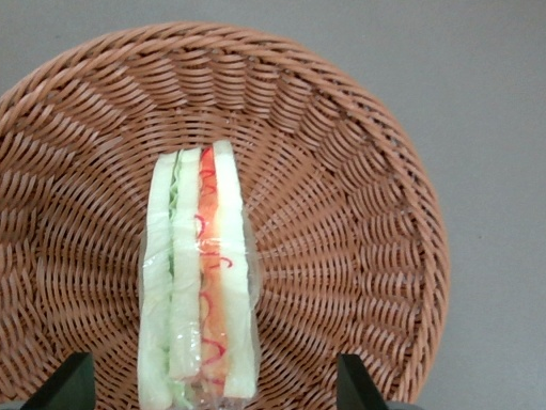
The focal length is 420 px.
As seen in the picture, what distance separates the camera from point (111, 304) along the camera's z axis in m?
0.265

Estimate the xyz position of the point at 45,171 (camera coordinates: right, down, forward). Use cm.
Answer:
(-14.0, -2.1, 24.8)

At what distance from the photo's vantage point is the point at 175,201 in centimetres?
19.6

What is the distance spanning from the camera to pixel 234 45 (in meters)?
0.223

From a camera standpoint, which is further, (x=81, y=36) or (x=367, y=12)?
(x=367, y=12)

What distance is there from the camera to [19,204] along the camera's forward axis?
9.62 inches

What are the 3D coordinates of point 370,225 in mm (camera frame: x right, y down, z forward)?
(63, 14, 273)

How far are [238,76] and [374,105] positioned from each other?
0.078 meters

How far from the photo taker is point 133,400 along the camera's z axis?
10.55 inches

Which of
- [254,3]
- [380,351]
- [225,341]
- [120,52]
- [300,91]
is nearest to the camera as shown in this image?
[225,341]

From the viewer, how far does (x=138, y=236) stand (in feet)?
0.877

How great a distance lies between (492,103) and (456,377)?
204 millimetres

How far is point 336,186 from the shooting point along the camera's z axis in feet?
0.913

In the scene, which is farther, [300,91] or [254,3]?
[254,3]

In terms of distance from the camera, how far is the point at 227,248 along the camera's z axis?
0.187m

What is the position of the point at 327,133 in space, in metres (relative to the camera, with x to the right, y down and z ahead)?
(0.033, -0.043, 0.258)

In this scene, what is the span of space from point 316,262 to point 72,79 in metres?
0.182

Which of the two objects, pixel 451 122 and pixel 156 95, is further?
pixel 451 122

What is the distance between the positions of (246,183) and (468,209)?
165 millimetres

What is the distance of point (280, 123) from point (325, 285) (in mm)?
110

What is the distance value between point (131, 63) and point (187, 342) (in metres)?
0.151

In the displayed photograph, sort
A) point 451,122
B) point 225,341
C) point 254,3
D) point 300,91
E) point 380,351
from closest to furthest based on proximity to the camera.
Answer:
point 225,341
point 300,91
point 380,351
point 254,3
point 451,122

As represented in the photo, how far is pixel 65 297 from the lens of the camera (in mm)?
261
